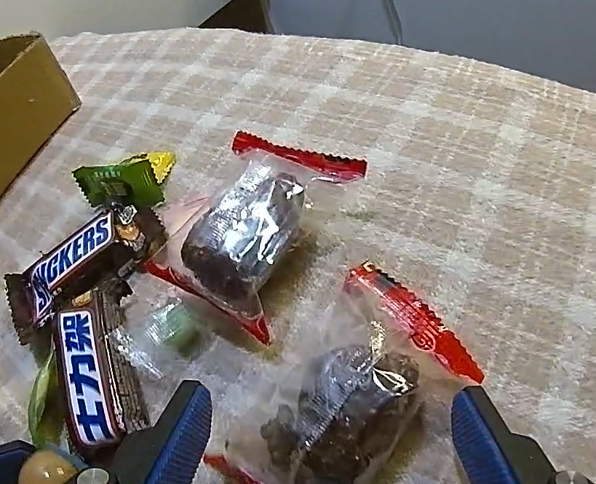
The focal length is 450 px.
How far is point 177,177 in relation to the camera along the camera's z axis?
0.698ft

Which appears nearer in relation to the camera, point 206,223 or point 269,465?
point 269,465

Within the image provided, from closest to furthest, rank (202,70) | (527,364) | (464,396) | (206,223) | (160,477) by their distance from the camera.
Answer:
(160,477) < (464,396) < (527,364) < (206,223) < (202,70)

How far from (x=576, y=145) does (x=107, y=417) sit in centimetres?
21.9

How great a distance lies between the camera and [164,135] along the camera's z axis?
0.237 m

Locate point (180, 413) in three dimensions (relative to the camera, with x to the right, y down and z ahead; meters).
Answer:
(-0.028, 0.040, 0.097)

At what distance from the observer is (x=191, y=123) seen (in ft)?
0.776

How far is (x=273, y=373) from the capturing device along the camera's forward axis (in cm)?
14.6

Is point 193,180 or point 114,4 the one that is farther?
point 114,4

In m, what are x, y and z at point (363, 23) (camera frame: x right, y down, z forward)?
(0.102, -0.362, 0.672)

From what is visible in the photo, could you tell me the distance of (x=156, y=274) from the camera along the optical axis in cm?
15.6

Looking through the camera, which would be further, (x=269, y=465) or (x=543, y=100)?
(x=543, y=100)

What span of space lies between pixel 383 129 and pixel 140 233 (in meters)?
0.118

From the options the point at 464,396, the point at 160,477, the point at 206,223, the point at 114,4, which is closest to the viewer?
the point at 160,477

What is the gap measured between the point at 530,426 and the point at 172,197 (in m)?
0.176

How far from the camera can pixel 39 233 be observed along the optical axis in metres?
0.218

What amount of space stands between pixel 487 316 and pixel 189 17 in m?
0.611

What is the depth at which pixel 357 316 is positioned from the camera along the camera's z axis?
0.129 m

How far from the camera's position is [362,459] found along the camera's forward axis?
0.354 ft

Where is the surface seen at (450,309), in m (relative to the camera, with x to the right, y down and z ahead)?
(0.051, 0.023, 0.145)

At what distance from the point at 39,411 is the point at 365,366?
0.124 m

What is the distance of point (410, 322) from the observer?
12.5cm

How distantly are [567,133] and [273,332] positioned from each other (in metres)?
0.159
